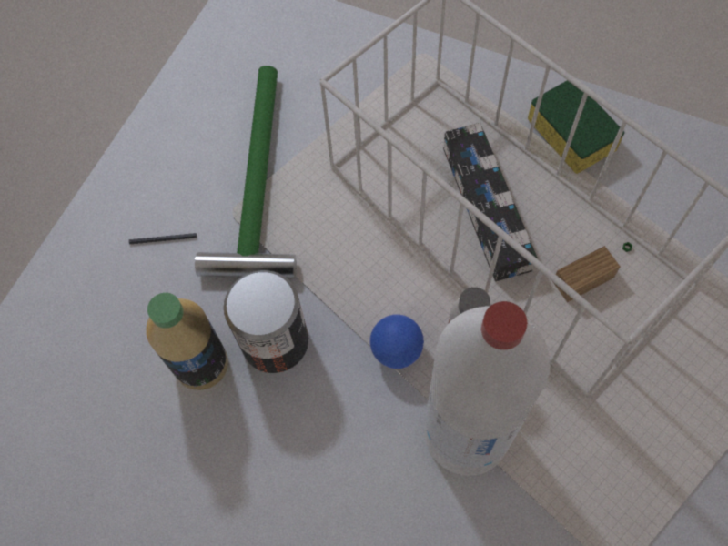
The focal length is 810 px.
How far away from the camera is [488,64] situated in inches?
40.74

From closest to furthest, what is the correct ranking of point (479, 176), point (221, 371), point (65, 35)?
point (221, 371)
point (479, 176)
point (65, 35)

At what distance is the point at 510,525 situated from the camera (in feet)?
2.605

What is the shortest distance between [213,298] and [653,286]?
49.1 cm

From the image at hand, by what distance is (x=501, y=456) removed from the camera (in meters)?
0.779

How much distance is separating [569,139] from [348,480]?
1.432ft

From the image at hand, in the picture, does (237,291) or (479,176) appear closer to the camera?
(237,291)

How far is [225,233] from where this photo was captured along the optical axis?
94.2 centimetres

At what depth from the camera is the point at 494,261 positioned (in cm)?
79.4

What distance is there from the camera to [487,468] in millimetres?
795

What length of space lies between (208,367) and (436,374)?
0.287m

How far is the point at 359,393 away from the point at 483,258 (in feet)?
0.687

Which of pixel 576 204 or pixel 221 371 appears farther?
pixel 576 204

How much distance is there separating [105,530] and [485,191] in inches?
21.15

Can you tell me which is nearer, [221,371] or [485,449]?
[485,449]

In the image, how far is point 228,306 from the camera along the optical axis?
783mm

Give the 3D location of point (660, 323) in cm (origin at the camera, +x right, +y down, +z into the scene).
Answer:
(31.9, 5.4, 86.9)

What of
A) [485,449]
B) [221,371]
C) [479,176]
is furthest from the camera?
[479,176]

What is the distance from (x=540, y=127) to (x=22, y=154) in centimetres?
133.2

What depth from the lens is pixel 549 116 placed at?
37.33 inches

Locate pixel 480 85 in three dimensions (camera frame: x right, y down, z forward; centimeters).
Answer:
(14.7, -23.7, 102.1)

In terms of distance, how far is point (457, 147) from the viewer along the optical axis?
934mm

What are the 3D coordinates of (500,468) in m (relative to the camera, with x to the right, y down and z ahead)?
(0.138, 0.198, 0.818)
